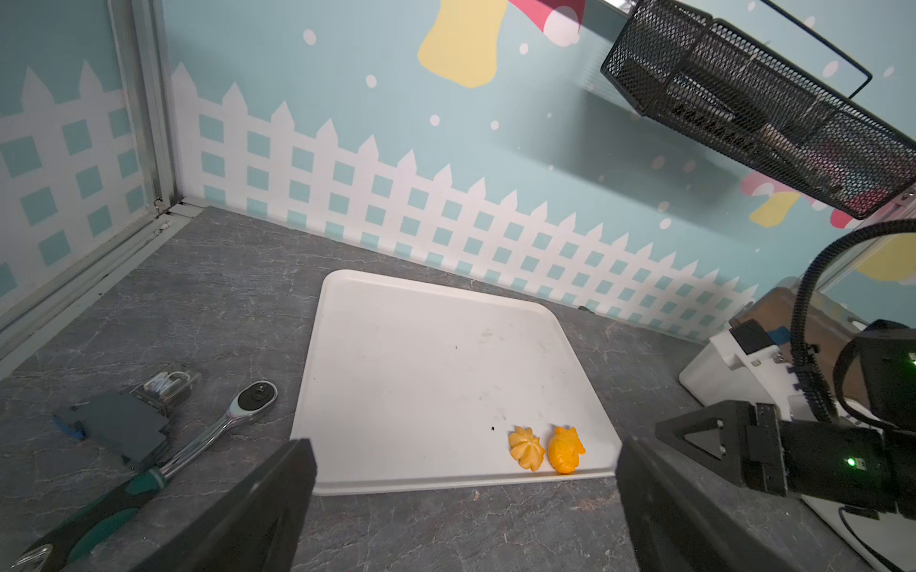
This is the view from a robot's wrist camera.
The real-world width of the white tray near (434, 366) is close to 27 cm.
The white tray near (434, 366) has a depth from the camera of 40 cm.
